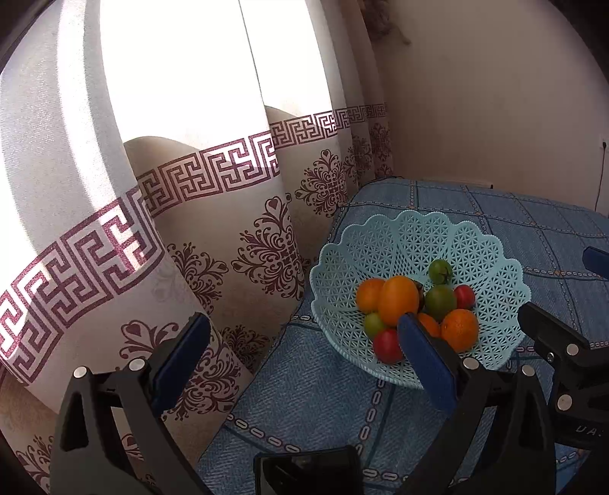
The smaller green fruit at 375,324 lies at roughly 187mm from the camera.
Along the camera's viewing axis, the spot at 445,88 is 764mm out.
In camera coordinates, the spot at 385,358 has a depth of 159mm.
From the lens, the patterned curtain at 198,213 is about 240mm away.
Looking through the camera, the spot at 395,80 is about 856mm away.
